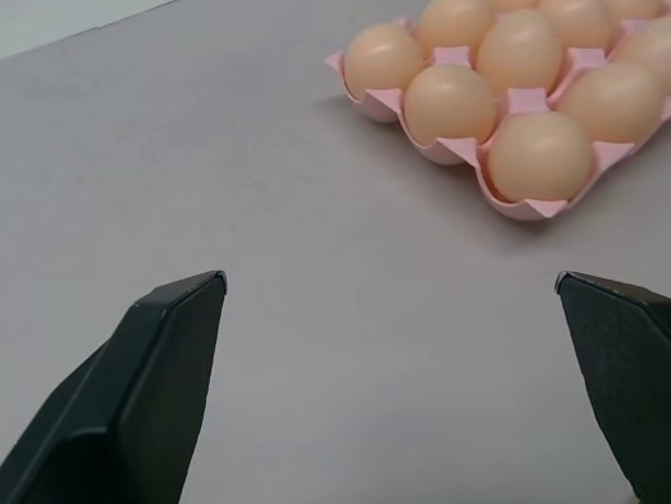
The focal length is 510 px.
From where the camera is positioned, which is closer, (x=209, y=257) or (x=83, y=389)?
(x=83, y=389)

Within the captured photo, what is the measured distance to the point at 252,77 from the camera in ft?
0.906

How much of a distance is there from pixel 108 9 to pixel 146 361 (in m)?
0.326

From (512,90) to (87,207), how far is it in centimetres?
18.8

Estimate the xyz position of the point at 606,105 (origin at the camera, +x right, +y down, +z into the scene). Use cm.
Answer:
(11.0, -5.9, 20.3)

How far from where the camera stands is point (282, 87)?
0.890 ft

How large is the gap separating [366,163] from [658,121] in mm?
123

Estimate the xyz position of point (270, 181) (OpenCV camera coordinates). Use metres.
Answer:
(-0.029, -0.031, 0.225)

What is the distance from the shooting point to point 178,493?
7.6 cm

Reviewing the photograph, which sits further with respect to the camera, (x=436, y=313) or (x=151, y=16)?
(x=151, y=16)

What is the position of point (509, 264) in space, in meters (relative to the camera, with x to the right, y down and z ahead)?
(0.067, 0.005, 0.193)

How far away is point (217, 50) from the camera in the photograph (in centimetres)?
29.2

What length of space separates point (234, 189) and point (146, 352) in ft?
0.526

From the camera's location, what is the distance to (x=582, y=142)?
190mm

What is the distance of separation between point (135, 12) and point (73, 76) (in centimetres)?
7.3

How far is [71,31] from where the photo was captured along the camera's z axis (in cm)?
30.3

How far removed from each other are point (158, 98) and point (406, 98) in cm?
13.1

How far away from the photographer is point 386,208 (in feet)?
0.703

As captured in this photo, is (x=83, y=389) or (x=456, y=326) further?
(x=456, y=326)

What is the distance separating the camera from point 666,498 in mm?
68

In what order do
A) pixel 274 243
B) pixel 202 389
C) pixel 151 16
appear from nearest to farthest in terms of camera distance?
1. pixel 202 389
2. pixel 274 243
3. pixel 151 16

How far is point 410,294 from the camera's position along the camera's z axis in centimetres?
18.4

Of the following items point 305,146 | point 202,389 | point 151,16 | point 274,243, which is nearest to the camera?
point 202,389
